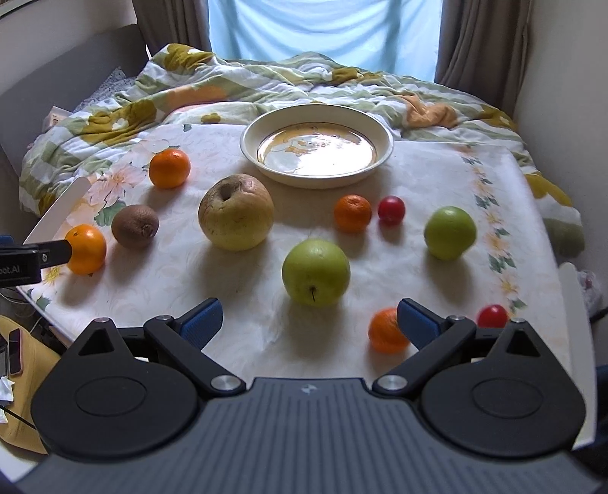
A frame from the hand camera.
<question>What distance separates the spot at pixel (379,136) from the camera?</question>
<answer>about 36.8cm</answer>
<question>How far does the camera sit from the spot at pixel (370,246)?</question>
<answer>about 27.2cm</answer>
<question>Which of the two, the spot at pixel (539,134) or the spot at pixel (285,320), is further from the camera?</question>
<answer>the spot at pixel (539,134)</answer>
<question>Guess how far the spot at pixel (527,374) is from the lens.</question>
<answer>about 4.7cm</answer>
